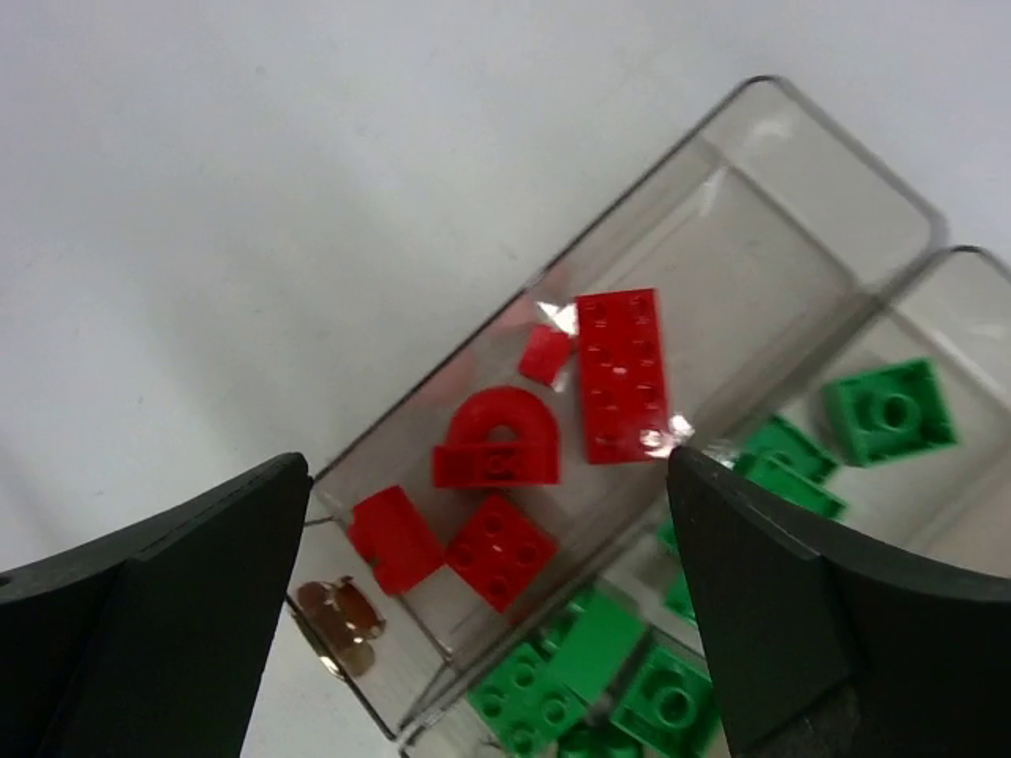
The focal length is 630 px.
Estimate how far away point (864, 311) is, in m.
0.238
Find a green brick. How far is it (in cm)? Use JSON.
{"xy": [890, 417], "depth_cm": 21.3}
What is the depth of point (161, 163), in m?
0.296
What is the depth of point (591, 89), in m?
0.267
